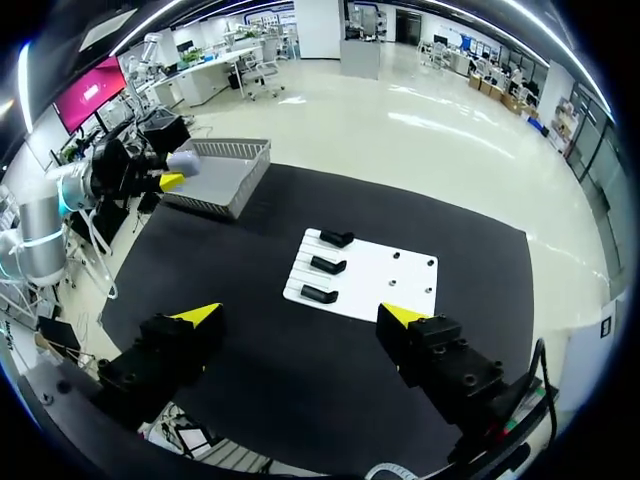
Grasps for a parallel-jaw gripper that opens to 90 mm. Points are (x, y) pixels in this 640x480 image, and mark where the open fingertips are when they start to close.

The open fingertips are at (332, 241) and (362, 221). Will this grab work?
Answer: No

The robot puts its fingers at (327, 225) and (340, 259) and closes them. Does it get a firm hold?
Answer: Yes

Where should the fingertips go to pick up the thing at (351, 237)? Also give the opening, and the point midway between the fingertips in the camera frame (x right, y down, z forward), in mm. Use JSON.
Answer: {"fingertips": [[315, 238], [357, 244]], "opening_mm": 89, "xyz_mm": [58, 16, 431]}

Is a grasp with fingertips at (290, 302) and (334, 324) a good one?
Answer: No

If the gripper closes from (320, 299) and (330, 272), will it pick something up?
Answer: No

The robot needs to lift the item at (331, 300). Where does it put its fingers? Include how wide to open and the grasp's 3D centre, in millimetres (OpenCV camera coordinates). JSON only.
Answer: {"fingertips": [[316, 307], [322, 286]], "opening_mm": 43, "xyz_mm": [21, 116, 375]}

